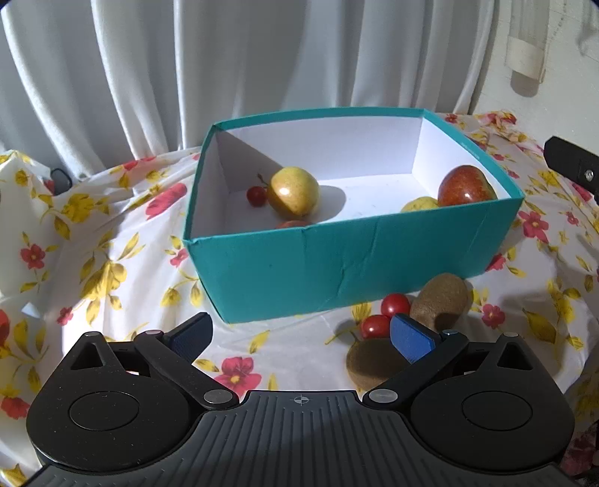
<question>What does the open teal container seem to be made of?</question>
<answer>Cardboard</answer>
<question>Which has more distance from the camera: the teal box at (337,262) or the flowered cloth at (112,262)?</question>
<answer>flowered cloth</answer>
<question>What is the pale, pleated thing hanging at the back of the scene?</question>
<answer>A curtain</answer>
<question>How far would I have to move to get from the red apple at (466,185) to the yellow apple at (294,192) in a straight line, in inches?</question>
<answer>7.0</answer>
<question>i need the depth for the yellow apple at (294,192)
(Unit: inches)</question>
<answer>11.9</answer>
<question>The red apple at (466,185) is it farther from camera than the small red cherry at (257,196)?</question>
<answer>nope</answer>
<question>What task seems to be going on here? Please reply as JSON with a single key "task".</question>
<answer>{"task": "moving fruit into or out of a box"}</answer>
